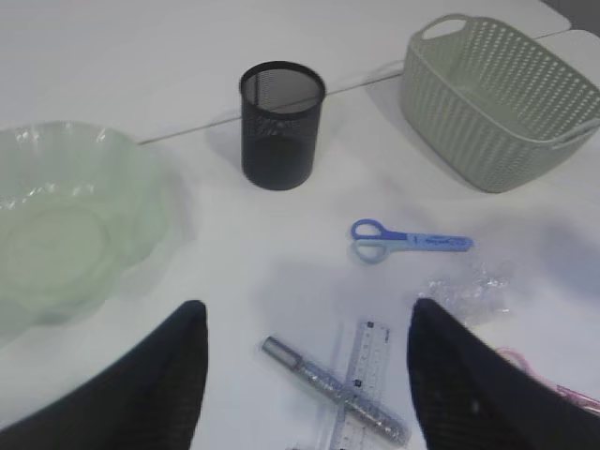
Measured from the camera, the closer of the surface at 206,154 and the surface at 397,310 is the surface at 397,310.
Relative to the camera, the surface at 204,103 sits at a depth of 57.0 cm.
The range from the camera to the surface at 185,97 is 57.4 cm.
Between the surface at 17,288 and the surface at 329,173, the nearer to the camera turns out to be the surface at 17,288.
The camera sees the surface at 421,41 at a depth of 54.9 cm.
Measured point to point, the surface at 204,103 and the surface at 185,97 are 2.7 cm apart.
